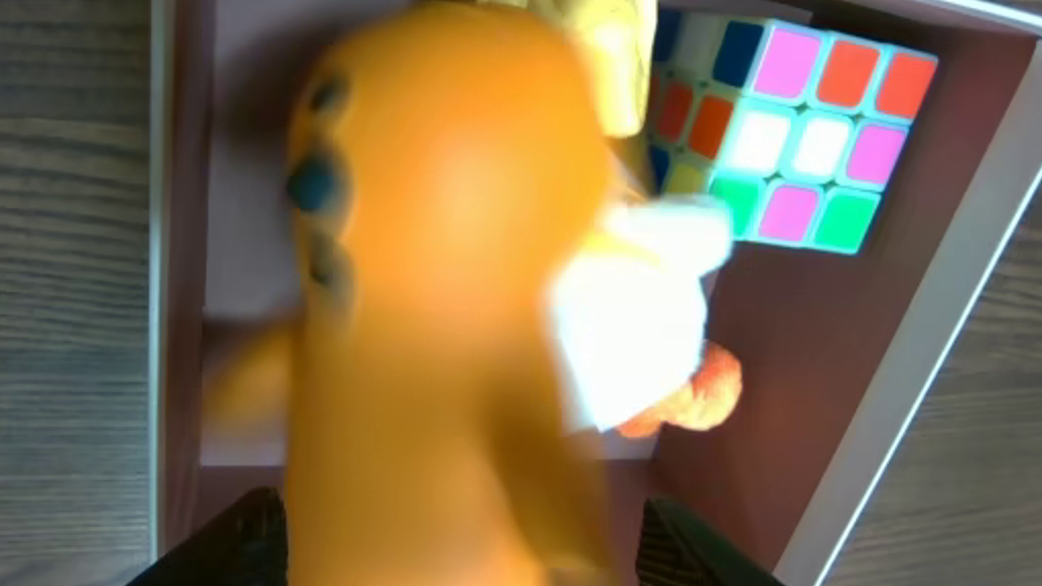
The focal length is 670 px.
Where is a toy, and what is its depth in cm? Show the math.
Pixel: (787, 99)
Endpoints: (756, 239), (801, 28)
Span in pixels = sqrt((801 - 756)^2 + (239 - 28)^2) = 216 px
Actual span ≈ 5.5 cm
Distance = focal length * actual span / span in pixels = 670 * 5.5 / 216 = 17.1 cm
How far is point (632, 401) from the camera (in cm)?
18.2
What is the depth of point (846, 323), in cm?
20.0
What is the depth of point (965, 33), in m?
0.168
